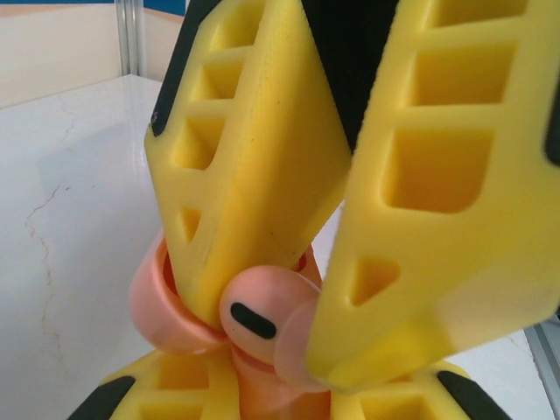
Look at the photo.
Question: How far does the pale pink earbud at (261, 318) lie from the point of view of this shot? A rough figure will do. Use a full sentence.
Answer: From the viewpoint of this photo, the pale pink earbud at (261, 318) is 5 centimeters away.

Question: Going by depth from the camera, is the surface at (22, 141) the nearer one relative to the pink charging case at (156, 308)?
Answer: nope

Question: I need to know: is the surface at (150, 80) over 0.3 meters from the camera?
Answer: yep

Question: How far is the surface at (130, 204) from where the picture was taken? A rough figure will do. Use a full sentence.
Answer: The distance from the camera to the surface at (130, 204) is 37 centimeters.

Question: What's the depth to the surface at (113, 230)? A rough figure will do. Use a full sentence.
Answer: Looking through the camera, the surface at (113, 230) is about 33 centimeters away.

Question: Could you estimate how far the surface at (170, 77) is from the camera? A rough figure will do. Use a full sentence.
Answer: The depth of the surface at (170, 77) is 7 centimeters.

